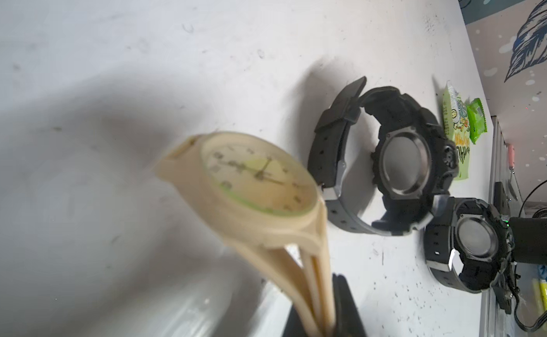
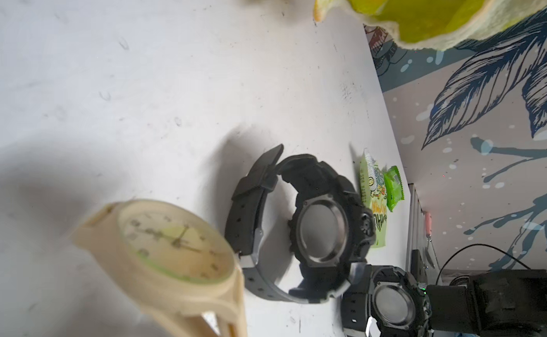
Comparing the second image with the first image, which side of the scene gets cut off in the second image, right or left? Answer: left
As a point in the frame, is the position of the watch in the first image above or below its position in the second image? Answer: above
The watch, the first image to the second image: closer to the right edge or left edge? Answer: left edge
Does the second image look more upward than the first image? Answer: yes
